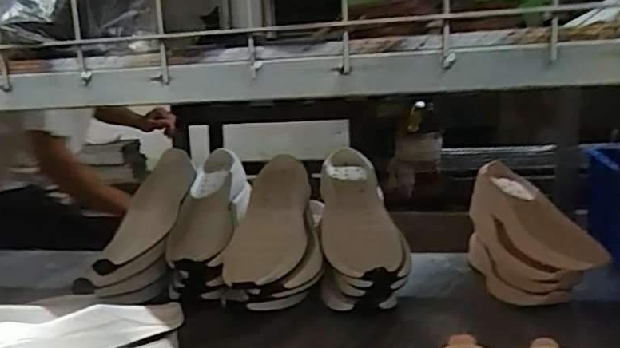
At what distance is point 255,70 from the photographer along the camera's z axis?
411 mm

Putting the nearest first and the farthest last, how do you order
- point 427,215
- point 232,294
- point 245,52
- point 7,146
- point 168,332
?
point 245,52, point 168,332, point 232,294, point 7,146, point 427,215

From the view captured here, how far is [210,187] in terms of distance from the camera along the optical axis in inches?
40.04

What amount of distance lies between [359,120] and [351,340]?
3.752 feet

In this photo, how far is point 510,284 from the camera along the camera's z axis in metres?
0.846

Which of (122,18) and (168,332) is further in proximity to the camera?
(168,332)

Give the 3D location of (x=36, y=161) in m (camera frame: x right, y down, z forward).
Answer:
(-0.687, -0.031, 1.404)

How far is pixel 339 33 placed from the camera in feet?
1.300

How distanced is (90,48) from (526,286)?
660 millimetres

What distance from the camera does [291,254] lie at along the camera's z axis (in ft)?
2.797

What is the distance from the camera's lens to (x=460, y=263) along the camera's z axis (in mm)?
1005

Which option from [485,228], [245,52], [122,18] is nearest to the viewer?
[245,52]

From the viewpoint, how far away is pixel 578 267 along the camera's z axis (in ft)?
2.490

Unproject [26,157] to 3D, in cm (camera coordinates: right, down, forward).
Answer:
(-70.8, -4.1, 139.8)

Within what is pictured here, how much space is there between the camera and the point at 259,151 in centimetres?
218.1

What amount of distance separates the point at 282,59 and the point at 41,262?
94.5 centimetres

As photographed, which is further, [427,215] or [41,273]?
[427,215]

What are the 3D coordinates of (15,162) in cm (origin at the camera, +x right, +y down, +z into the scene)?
(-74.0, -2.9, 140.4)

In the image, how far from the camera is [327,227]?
2.933ft

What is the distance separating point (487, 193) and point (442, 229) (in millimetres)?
739

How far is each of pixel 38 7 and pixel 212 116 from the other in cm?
131.7

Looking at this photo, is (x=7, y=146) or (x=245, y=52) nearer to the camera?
(x=245, y=52)

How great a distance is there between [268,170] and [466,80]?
64.5 centimetres
